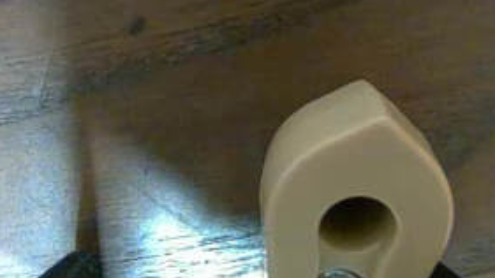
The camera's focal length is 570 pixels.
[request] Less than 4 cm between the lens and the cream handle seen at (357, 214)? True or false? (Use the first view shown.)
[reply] False
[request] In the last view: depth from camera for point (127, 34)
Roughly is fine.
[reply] 8 cm
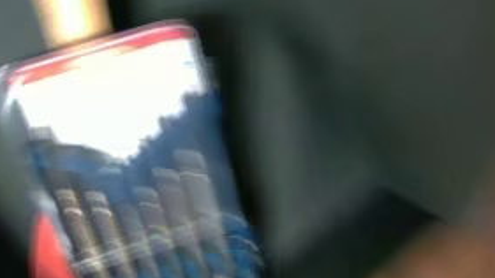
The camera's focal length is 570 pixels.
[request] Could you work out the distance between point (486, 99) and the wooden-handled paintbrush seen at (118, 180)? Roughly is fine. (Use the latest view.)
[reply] 18 cm
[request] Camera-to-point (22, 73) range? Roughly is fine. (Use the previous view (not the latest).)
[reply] 8 cm
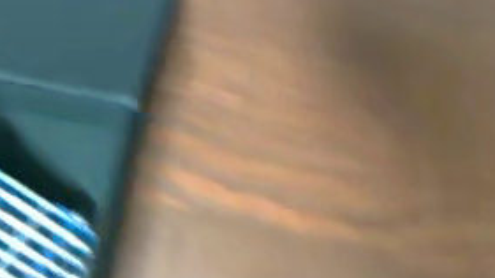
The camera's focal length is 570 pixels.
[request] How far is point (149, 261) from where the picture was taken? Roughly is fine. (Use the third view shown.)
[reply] 39 cm
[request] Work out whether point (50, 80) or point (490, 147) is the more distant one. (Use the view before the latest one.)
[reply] Point (490, 147)
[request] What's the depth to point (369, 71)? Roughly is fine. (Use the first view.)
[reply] 8 cm
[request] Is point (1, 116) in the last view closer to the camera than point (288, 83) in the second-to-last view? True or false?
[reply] False
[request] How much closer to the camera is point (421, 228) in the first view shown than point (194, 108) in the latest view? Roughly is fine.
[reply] 33 cm
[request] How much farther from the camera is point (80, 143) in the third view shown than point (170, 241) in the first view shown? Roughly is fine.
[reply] 30 cm
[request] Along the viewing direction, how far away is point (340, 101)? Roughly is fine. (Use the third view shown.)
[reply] 43 cm
